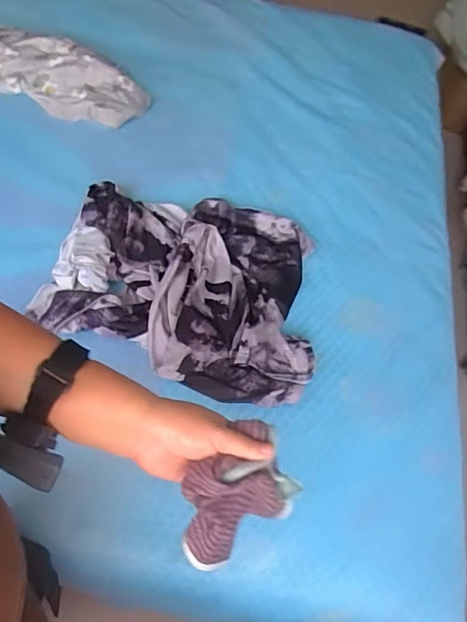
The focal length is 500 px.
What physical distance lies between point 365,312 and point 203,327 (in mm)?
344

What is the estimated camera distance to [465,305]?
190.7 cm

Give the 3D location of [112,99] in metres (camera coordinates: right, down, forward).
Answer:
(-0.295, -0.496, 1.287)

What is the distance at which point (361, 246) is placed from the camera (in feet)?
3.797

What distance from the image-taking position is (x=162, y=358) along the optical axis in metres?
0.856

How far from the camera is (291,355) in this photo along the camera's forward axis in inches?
35.06

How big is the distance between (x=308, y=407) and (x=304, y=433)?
0.168 ft

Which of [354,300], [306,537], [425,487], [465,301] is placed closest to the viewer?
[306,537]

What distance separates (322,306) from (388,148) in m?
0.617

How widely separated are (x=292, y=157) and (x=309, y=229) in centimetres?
24.8

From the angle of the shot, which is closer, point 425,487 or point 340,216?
point 425,487

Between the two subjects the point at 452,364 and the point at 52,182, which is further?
the point at 52,182

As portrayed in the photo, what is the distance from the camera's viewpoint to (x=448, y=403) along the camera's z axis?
0.934 meters

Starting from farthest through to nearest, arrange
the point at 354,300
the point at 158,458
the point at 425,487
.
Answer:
the point at 354,300, the point at 425,487, the point at 158,458

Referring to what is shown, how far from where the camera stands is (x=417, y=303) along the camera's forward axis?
3.556 ft

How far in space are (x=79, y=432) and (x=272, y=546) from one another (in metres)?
0.460

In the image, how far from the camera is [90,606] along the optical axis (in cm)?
111.7

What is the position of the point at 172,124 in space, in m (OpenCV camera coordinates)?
(-0.158, -0.461, 1.361)

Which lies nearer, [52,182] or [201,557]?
[201,557]

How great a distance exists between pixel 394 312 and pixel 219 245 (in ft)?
1.249

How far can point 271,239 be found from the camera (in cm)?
110.0

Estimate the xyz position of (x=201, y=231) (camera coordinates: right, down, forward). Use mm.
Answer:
(-64, -146, 1022)

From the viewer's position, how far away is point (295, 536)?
0.731 m
